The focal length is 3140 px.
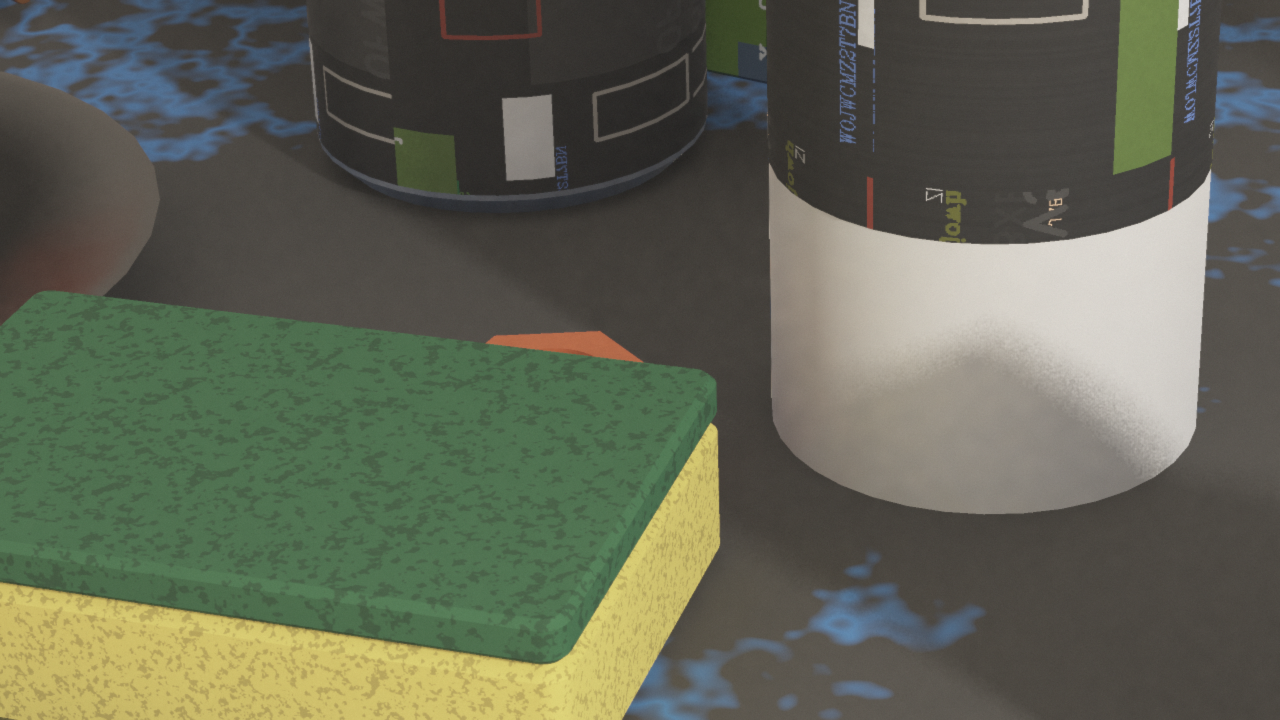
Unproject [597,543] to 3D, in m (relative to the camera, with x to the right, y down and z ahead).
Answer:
(-0.005, 0.021, 0.364)

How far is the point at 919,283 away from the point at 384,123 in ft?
0.418

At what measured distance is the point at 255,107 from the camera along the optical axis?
55.0cm

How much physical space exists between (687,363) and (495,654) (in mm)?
115

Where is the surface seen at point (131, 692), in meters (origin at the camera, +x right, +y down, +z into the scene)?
(-0.060, 0.039, 0.372)

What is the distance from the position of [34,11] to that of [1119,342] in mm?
263

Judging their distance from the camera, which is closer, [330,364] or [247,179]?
[330,364]

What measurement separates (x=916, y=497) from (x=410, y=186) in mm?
122

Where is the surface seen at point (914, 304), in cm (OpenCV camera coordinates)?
(3.6, -0.7, 40.8)

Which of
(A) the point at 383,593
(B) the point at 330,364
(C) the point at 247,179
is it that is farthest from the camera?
(C) the point at 247,179

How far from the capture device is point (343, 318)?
0.477 meters

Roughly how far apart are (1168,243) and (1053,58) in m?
0.036

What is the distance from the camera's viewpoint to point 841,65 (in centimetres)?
39.9

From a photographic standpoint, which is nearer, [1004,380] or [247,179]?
[1004,380]

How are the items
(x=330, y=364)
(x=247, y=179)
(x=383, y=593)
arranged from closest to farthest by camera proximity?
1. (x=383, y=593)
2. (x=330, y=364)
3. (x=247, y=179)

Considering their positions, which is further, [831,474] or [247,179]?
[247,179]

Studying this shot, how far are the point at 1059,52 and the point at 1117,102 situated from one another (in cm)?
1.1

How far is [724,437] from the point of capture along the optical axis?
0.440m

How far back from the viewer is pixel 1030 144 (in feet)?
1.293

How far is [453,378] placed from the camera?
40.1cm

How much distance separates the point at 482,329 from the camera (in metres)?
0.472

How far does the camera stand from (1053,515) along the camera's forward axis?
419 mm

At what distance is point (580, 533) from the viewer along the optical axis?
1.200 ft
